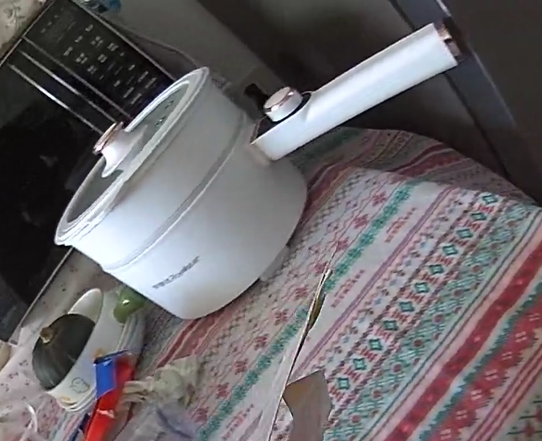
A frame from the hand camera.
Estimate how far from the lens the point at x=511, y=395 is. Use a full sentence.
The camera is separated from the point at x=511, y=395 by 237 millimeters.
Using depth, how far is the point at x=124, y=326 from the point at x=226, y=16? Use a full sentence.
The straight-line distance between the point at x=124, y=326 and the point at x=226, y=16 is 592 millimeters.
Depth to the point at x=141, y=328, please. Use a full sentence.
The distance between the lens and the point at x=141, y=328 is 589 millimeters.
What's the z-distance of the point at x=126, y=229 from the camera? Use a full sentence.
From the lens, the point at x=126, y=229 is about 432 millimeters away.
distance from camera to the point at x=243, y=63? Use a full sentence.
The photo places the point at x=243, y=63 at a depth of 977 millimeters.
